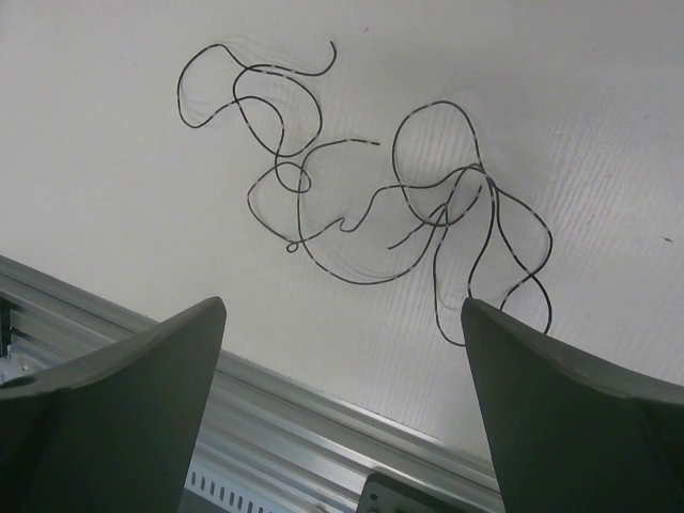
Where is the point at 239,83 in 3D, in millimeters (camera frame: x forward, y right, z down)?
(298, -74, -128)

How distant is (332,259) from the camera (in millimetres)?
303

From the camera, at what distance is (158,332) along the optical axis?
0.108m

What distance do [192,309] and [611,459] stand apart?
0.112 metres

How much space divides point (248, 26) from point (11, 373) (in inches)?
18.11

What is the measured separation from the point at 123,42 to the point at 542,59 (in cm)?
30.5

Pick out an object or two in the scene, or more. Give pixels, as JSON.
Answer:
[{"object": "black cables", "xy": [374, 208]}]

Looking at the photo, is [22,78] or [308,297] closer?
[308,297]

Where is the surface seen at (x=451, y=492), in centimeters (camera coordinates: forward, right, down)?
(31.4, 8.2, 17.4)

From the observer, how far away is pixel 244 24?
28.7cm

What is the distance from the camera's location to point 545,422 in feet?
0.289

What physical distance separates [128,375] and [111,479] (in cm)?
2.0

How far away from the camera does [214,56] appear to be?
0.300 m

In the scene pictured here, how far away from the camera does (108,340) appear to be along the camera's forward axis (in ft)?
1.329

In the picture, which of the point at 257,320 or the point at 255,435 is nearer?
the point at 257,320

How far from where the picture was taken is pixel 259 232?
0.319m

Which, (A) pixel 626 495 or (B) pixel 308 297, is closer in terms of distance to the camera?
(A) pixel 626 495

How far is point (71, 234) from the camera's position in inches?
15.38
